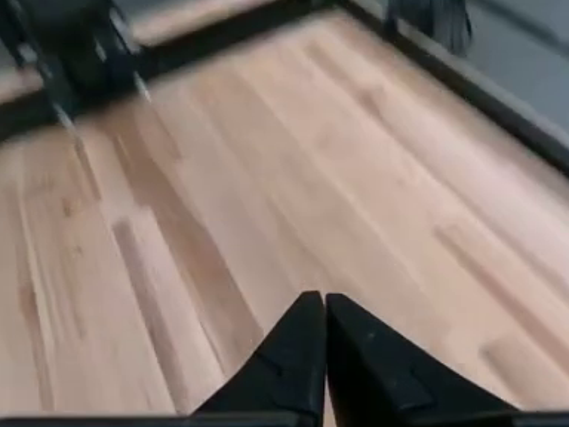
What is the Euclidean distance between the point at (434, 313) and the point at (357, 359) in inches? 13.4
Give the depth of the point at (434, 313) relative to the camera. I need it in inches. 15.3
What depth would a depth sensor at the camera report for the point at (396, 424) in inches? 2.3
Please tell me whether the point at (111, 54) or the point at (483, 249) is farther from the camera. point at (111, 54)
